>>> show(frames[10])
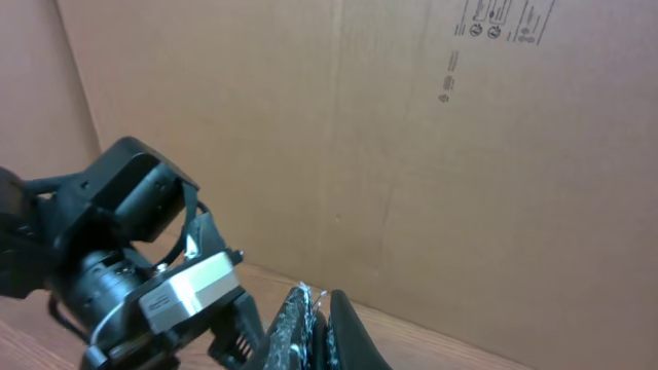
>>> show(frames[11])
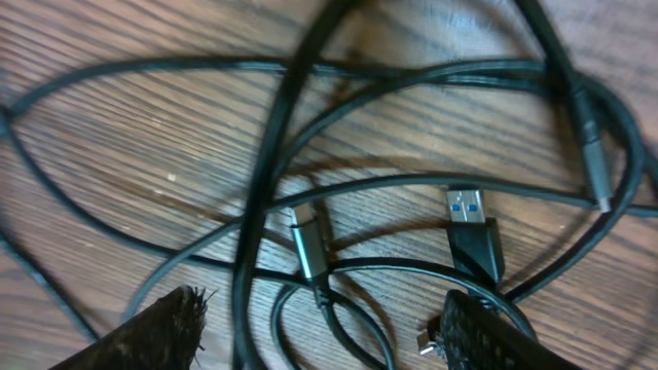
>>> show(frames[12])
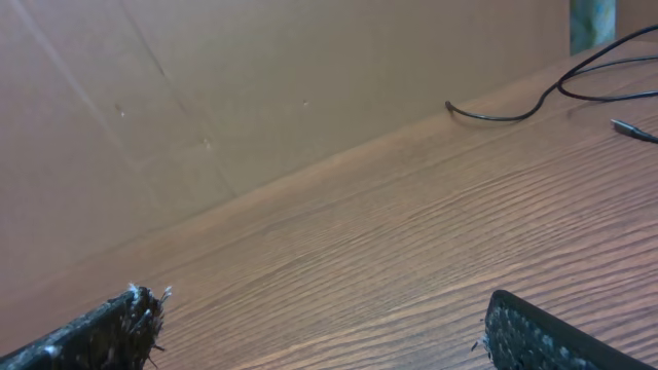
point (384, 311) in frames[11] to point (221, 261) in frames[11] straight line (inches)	3
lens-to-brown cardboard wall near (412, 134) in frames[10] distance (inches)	22
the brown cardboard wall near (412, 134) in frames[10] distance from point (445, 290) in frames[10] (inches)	14
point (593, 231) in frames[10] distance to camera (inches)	20
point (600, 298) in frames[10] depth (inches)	22
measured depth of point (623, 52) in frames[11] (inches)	4
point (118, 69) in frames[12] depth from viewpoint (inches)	21
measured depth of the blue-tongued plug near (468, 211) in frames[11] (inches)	5
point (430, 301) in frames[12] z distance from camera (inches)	11
